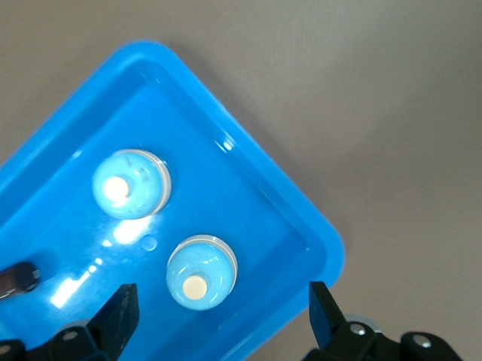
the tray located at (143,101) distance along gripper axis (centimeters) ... 12
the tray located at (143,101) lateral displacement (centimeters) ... 8 left
